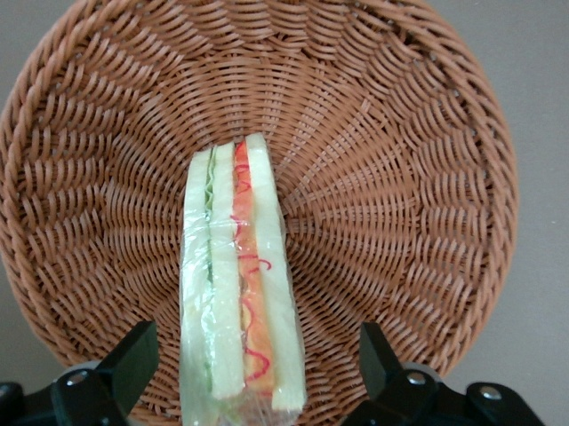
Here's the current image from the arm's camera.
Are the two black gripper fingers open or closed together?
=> Open, spread apart
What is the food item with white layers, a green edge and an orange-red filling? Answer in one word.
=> Sandwich
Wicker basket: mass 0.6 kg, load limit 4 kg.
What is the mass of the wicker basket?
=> The wicker basket has a mass of 0.6 kg.
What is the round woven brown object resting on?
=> A plain grey surface
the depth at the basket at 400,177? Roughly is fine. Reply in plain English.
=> About 9 inches from the camera.
